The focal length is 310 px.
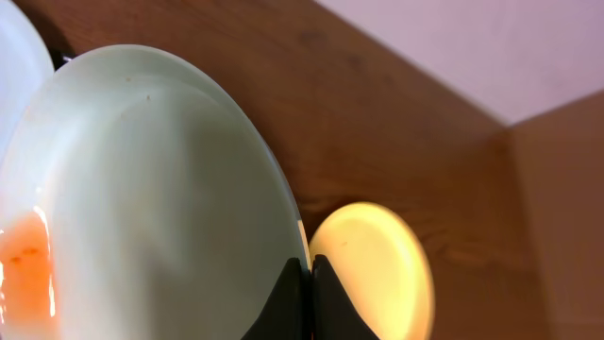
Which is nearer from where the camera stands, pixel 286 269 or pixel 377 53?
pixel 286 269

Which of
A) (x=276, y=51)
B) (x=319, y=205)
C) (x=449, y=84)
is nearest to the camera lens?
(x=319, y=205)

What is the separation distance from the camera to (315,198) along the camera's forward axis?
365 millimetres

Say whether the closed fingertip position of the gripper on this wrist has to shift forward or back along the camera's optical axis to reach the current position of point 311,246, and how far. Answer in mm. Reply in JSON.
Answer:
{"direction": "forward", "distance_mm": 235}

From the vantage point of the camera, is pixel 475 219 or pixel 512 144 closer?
pixel 475 219

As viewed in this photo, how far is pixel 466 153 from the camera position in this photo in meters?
0.585

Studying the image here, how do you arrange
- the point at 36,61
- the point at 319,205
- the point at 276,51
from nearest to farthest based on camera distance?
the point at 36,61
the point at 319,205
the point at 276,51

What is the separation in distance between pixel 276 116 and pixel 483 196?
0.433 metres

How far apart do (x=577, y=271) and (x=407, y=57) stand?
0.496 m

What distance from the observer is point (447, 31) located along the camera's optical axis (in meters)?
0.523

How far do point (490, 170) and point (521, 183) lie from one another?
0.115m

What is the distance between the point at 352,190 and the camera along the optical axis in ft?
1.317

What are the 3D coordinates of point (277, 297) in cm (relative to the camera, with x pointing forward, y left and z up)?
(6.8, 0.5, -2.9)

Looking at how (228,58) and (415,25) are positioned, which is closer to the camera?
(228,58)

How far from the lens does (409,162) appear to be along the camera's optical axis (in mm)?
484

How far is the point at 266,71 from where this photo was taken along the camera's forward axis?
393mm

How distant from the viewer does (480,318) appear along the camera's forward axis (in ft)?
1.465

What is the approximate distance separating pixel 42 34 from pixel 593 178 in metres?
0.837

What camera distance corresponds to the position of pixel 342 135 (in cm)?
42.5

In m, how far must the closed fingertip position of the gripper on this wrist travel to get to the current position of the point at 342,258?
0.272

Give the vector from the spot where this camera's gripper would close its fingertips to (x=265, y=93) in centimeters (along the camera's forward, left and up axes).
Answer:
(28.5, 4.2, 12.7)

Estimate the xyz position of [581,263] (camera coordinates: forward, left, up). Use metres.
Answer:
(0.543, -0.505, -0.169)

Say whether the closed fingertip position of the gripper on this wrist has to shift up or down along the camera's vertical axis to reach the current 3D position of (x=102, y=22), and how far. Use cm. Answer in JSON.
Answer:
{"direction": "up", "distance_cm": 18.1}

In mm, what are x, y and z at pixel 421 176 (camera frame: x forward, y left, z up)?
(488, -195, -12)

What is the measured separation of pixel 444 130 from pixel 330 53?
0.268m

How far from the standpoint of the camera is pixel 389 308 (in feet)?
1.194

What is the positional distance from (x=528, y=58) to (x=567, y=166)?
0.765 feet
